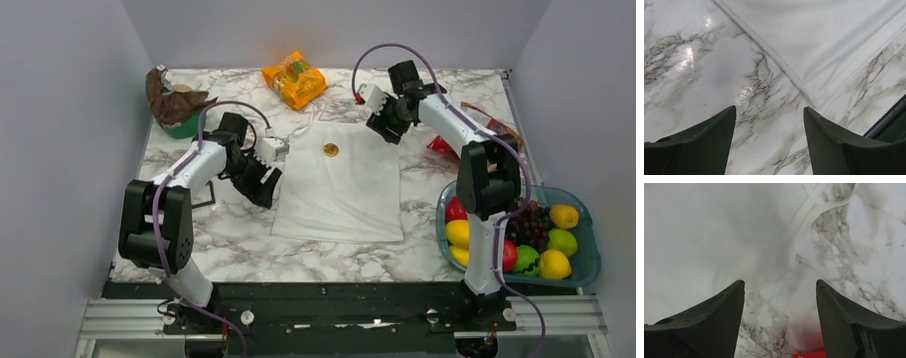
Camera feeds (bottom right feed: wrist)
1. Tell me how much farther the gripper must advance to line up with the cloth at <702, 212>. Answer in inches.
2.2
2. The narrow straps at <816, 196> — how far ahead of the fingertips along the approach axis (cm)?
8.3
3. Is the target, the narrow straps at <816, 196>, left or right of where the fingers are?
right
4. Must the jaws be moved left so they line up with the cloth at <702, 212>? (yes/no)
yes
